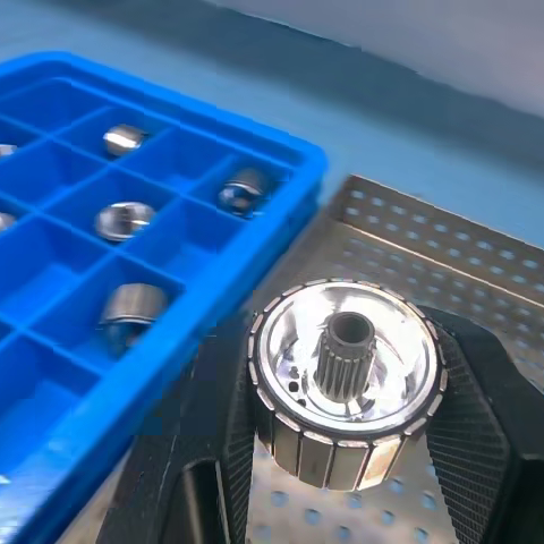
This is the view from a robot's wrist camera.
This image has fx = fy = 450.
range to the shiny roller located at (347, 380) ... 0.074 m
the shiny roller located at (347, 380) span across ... 0.032 m
